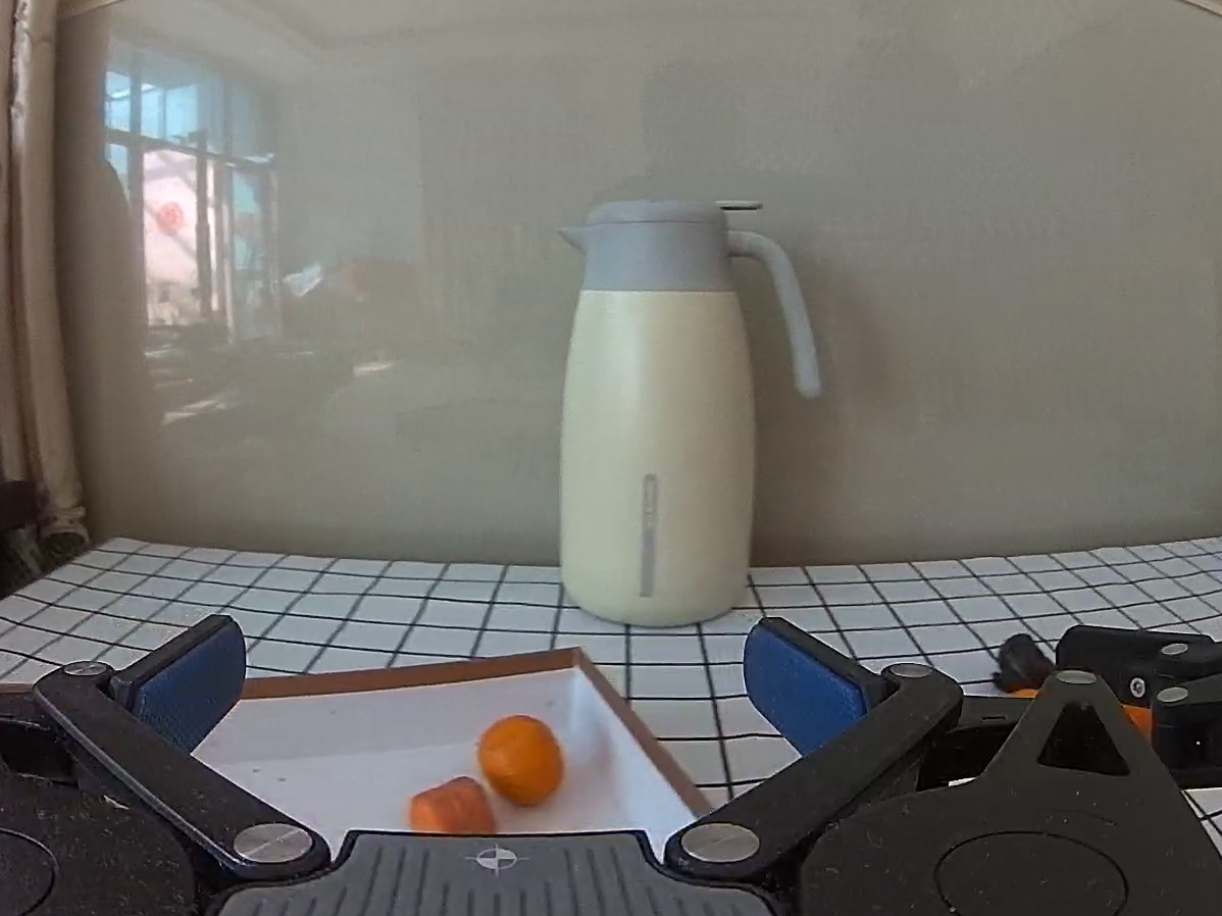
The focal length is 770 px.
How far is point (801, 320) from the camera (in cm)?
45.6
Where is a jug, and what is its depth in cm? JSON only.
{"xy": [659, 382], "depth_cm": 45.6}
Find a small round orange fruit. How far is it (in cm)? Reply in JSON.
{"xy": [517, 754], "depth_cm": 29.8}
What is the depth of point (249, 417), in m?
0.657
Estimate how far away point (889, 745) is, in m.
0.074
